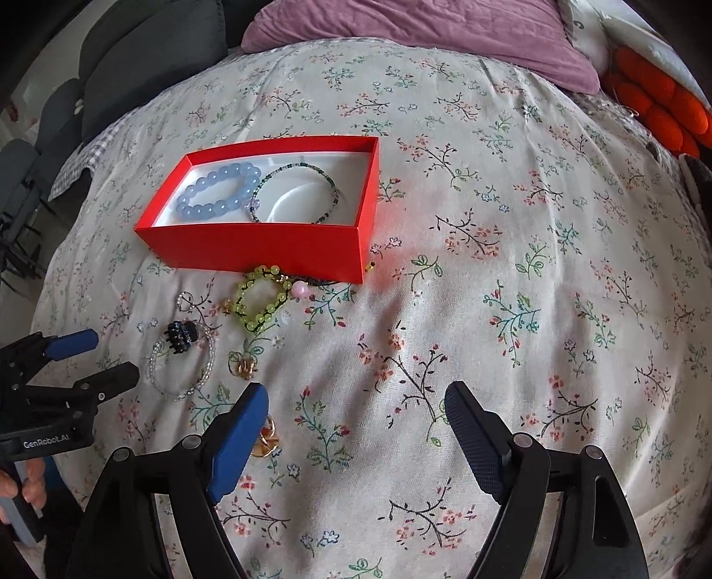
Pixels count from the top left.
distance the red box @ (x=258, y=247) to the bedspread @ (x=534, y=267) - 197 mm
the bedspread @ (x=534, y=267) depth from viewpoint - 175 mm
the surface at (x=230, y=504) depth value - 132 mm
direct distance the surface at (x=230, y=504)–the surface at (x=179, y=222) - 205 mm
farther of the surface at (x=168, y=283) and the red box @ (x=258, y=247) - the surface at (x=168, y=283)
